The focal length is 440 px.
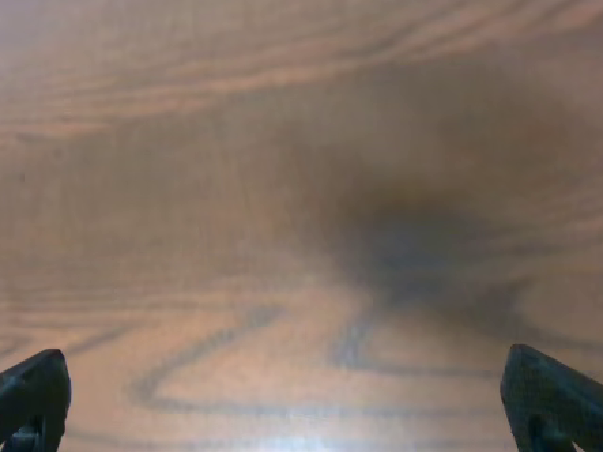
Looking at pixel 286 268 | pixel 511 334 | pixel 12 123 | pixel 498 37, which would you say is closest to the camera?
pixel 511 334

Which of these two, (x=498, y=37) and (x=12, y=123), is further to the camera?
(x=12, y=123)

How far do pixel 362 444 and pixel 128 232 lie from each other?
225mm

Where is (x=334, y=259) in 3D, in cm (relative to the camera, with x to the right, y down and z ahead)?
(2.2, 2.3, 30.3)

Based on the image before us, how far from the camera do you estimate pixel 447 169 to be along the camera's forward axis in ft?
1.013

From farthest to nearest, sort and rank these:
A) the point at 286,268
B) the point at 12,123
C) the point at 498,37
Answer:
the point at 12,123
the point at 498,37
the point at 286,268

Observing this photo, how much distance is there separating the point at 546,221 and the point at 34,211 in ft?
1.279

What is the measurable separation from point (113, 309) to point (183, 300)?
0.181 ft

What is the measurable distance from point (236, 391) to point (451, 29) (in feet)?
1.019

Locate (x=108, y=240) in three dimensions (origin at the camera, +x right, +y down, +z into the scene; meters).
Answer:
(-0.152, 0.011, 0.341)

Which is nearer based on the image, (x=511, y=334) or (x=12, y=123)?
(x=511, y=334)

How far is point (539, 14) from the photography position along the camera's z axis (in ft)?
1.099

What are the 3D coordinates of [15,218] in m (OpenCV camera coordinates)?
(-0.244, -0.006, 0.365)

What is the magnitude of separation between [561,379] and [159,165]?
1.078ft

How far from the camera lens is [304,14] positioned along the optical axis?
14.87 inches

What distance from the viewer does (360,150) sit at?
0.326 meters

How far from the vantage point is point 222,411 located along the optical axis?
0.282 metres

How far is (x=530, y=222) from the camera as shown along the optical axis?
287 mm

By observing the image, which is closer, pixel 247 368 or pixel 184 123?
pixel 247 368

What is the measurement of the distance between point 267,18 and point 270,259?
219 millimetres

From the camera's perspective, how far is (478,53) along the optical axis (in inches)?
13.13

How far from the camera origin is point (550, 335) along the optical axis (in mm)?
263

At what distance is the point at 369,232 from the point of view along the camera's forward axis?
11.98 inches
